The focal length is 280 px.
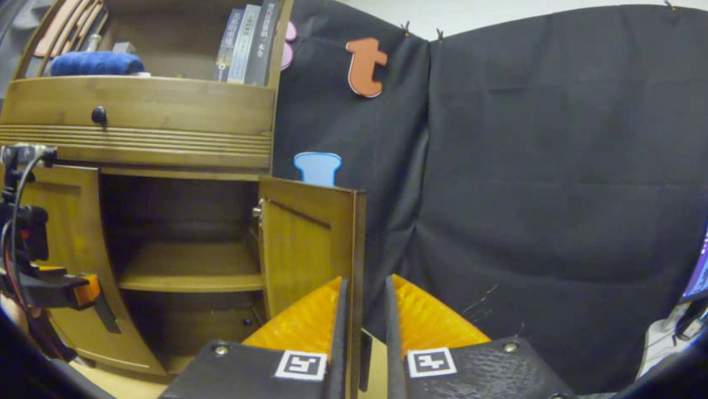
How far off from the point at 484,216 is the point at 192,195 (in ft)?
2.957

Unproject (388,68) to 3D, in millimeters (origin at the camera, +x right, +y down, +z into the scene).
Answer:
(147, -624, 1027)

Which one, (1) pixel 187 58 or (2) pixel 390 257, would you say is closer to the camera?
(1) pixel 187 58

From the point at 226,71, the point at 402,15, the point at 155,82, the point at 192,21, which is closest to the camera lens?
the point at 155,82

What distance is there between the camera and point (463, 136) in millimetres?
938

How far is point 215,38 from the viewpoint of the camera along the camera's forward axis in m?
0.610

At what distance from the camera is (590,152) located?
55.8cm

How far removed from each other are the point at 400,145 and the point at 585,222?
2.456 feet

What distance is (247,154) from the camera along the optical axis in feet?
1.260

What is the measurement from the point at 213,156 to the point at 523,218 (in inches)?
32.79

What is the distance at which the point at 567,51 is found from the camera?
574 mm

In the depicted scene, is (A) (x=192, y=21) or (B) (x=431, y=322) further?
(A) (x=192, y=21)

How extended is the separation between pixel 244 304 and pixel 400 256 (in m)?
0.646

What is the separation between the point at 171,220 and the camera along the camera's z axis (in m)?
0.626

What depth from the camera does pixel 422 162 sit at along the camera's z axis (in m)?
1.085

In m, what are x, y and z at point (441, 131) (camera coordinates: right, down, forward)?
(0.352, -0.302, 1.021)

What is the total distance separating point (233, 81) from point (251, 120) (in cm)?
18.0

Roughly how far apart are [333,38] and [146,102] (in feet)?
2.744

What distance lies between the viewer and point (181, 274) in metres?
0.436

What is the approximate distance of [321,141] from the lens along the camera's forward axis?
90.5 cm

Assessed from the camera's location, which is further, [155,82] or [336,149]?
[336,149]

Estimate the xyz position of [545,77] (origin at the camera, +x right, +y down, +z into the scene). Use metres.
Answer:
(0.642, -0.438, 0.658)

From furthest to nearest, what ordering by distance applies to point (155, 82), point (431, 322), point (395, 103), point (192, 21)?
point (395, 103), point (192, 21), point (155, 82), point (431, 322)
